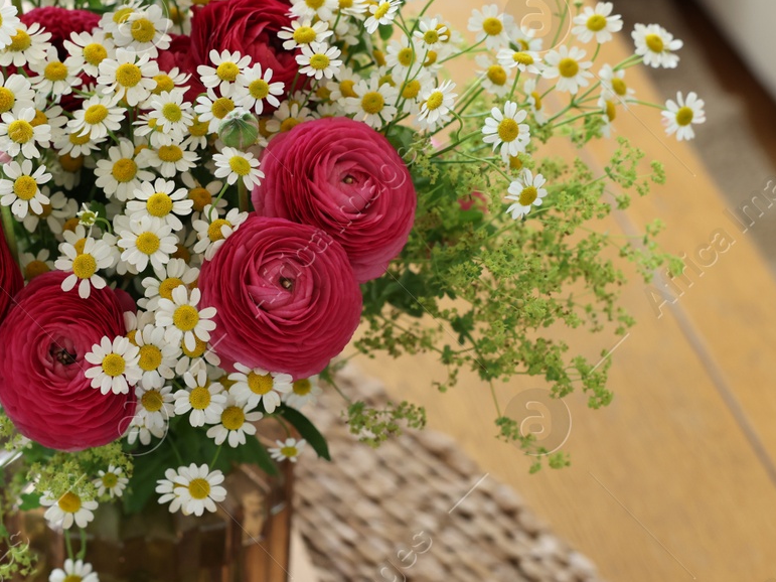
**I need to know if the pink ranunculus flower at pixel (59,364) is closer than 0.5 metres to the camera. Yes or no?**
No.

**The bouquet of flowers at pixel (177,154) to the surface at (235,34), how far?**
About 0.044 metres.

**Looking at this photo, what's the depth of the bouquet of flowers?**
About 0.684 metres.

